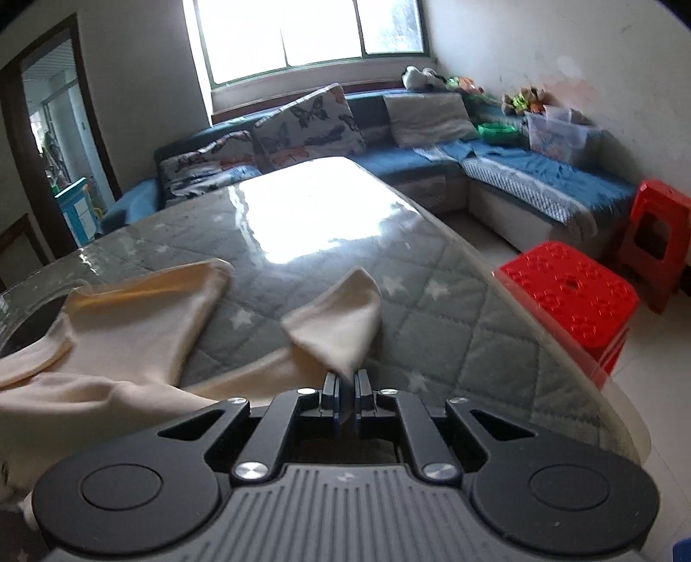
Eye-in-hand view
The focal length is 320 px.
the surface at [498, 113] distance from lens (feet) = 5.8
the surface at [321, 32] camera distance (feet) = 6.9
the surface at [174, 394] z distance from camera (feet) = 0.5
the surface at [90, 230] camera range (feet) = 8.9
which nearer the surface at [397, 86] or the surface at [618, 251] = surface at [618, 251]
